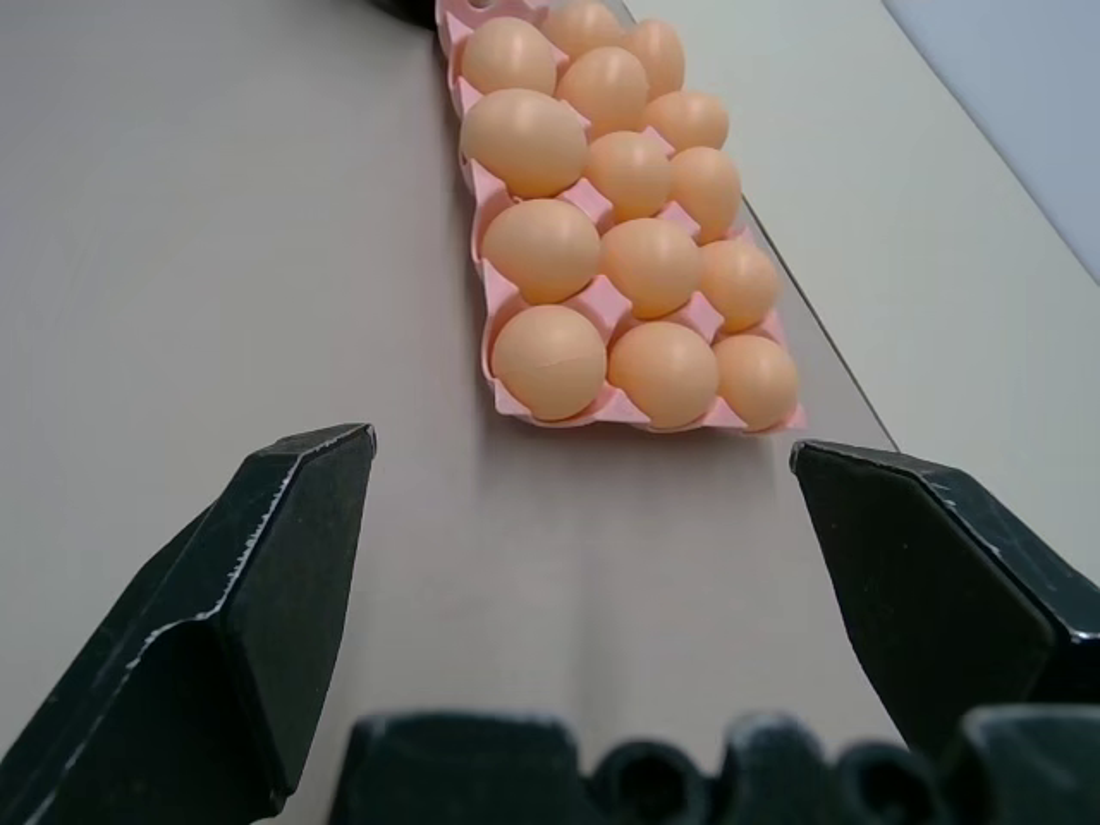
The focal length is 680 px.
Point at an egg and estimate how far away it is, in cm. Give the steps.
Position in the image: (662, 365)
Edge pixels: (629, 332), (705, 411)
Size in the image = √((705 - 629)² + (411 - 332)²) = 110 px
True size ≈ 3.9 cm
Distance = focal length × true size / size in the image = 680 × 3.9 / 110 = 24.1 cm
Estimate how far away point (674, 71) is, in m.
0.338
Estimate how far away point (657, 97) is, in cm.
33.3
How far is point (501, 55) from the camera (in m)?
0.274
